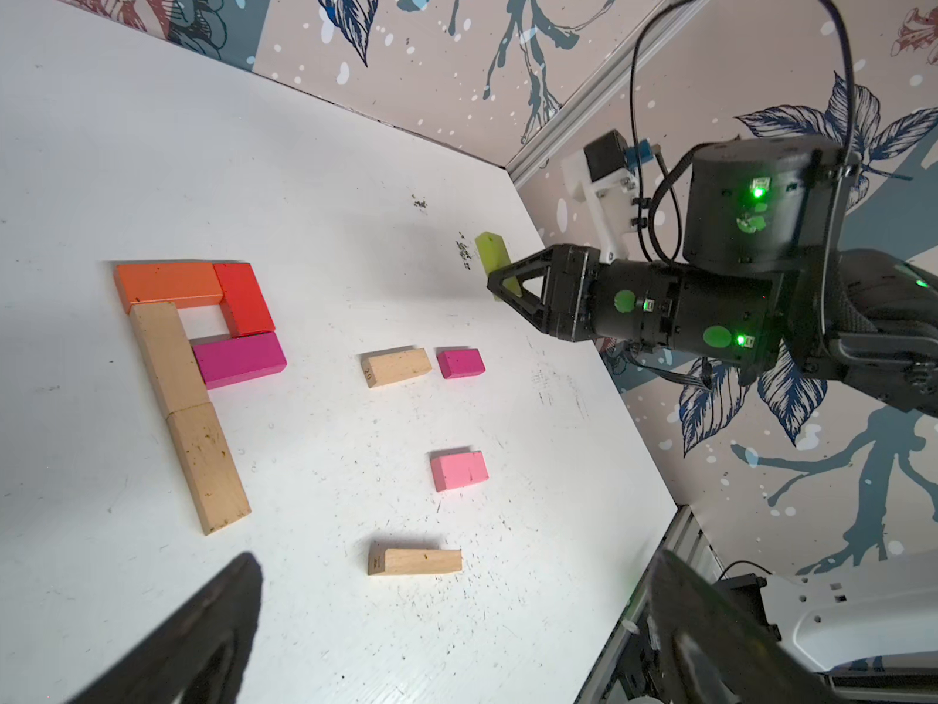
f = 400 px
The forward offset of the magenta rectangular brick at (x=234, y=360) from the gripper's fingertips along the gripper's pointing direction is 0.19 m.
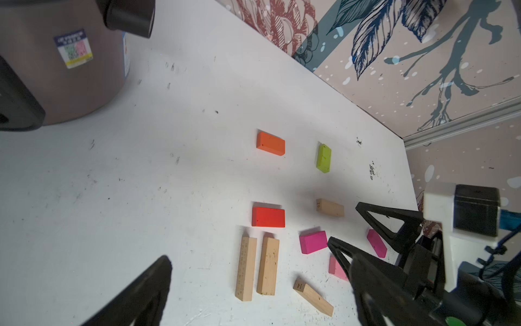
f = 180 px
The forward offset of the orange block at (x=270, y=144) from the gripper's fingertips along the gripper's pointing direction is 0.27 m.
